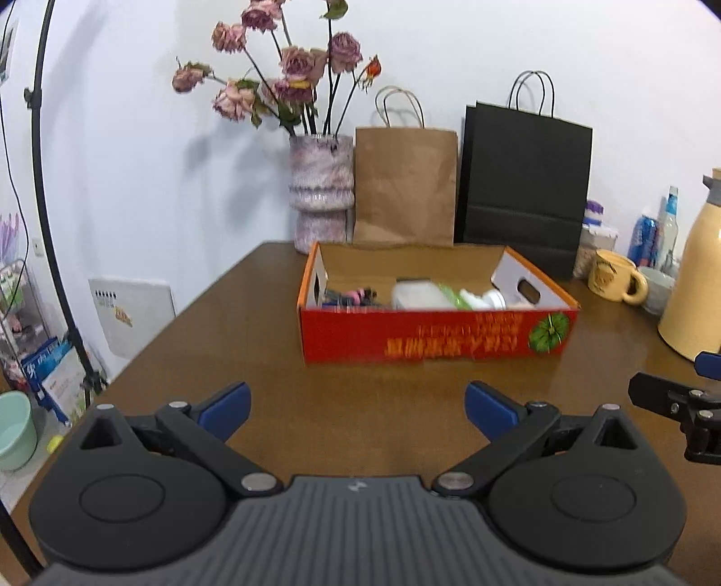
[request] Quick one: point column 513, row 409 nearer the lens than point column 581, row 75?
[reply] Yes.
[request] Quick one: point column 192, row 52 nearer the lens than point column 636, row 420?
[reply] No.
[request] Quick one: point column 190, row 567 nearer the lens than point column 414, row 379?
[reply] Yes.
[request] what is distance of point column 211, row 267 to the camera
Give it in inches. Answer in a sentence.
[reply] The camera is 34.3 in from point column 211, row 267.
